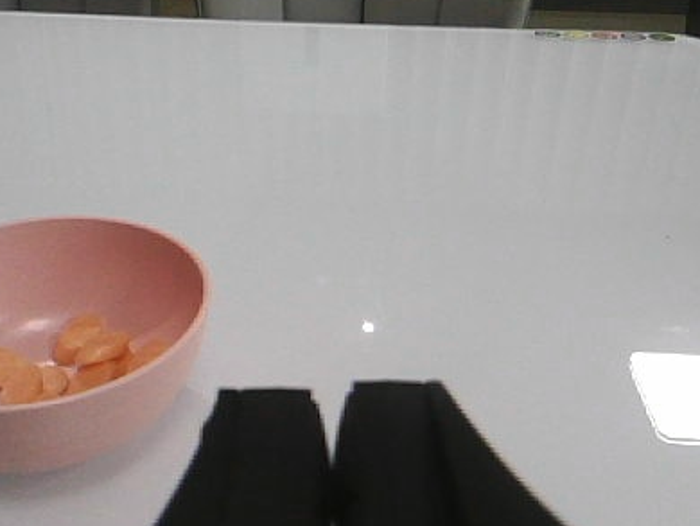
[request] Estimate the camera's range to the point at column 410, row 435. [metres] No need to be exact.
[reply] 0.11 m.
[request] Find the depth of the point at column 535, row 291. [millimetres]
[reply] 476 mm.
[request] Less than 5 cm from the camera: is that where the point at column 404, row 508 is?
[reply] No.
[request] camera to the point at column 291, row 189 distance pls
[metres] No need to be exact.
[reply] 0.57 m.
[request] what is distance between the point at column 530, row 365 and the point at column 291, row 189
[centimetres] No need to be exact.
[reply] 21 cm.
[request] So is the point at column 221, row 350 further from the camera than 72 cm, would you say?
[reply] No.
